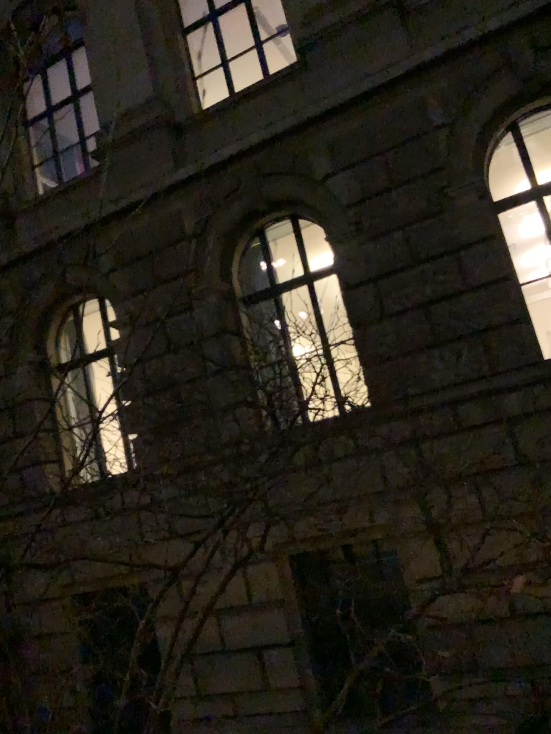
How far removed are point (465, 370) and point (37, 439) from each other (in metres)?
1.01

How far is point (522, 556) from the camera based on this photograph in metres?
1.21

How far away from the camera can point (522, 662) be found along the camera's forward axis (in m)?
1.92

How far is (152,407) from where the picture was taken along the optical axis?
3.94 feet

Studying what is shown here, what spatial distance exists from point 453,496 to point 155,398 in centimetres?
84

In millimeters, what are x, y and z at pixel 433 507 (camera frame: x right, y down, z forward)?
(412, 384, 1591)

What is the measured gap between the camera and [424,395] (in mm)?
1313

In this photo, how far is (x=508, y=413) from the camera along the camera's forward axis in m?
1.43

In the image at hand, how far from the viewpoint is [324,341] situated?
1.12 m

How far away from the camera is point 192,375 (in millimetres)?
1251

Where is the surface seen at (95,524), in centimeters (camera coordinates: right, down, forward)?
(-36, 33, 124)

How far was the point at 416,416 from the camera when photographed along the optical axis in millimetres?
1148

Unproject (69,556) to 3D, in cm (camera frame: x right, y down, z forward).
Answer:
(-45, 44, 136)

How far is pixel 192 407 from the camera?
1246mm
